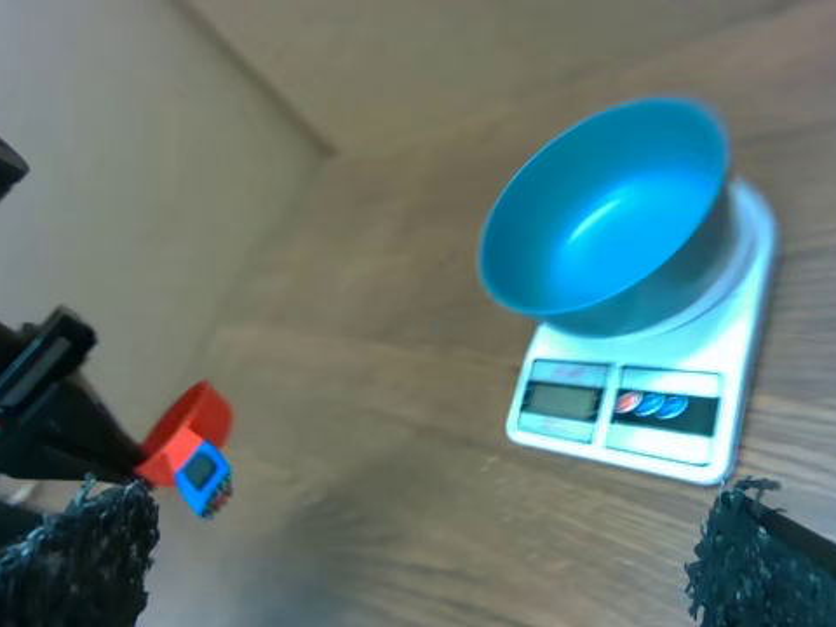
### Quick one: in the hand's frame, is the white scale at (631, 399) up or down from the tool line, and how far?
Down 127mm.

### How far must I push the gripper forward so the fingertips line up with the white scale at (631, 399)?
229mm.

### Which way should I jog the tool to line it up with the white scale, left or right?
Right.

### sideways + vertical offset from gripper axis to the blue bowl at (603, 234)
Right 123mm; down 51mm.

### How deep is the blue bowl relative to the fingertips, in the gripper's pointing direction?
335mm.

